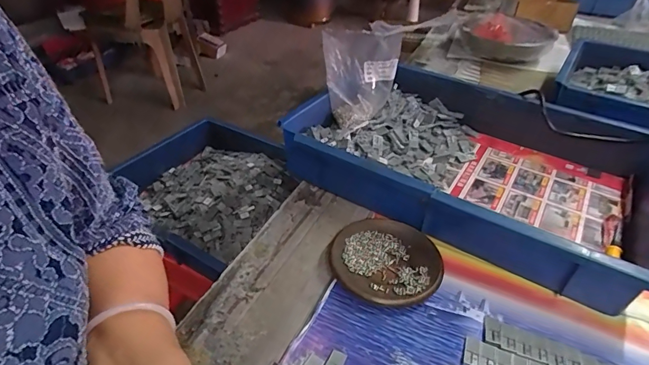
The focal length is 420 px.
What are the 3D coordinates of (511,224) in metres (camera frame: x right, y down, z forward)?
(0.177, 0.040, 0.396)

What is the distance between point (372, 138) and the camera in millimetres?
574

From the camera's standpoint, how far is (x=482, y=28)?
0.924m

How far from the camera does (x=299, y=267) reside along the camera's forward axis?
1.451ft

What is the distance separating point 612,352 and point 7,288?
459 millimetres

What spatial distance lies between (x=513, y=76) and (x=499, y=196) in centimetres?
47.4

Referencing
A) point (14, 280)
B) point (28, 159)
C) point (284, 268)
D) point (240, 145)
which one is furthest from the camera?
point (240, 145)

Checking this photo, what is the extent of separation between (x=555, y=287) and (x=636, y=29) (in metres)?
1.039

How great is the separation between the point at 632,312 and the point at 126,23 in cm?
204.8

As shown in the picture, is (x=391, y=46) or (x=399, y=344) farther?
(x=391, y=46)

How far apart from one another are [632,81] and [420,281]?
61.0 centimetres

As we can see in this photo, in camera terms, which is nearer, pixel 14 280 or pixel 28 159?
pixel 14 280

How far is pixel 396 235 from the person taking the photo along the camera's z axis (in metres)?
0.467

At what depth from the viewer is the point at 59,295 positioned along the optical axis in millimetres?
226

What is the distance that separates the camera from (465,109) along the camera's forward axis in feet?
2.152

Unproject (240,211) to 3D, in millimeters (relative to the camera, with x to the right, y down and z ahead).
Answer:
(-137, 47, 677)

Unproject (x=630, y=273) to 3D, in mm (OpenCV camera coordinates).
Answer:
(261, 77, 355)

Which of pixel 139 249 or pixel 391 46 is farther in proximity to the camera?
pixel 391 46

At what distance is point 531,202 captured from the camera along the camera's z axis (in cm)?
53.8

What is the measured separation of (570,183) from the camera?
1.859 feet

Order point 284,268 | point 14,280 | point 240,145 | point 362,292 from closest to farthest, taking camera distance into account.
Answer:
1. point 14,280
2. point 362,292
3. point 284,268
4. point 240,145

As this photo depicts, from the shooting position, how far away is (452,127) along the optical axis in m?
0.661

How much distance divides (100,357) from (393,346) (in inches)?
9.22
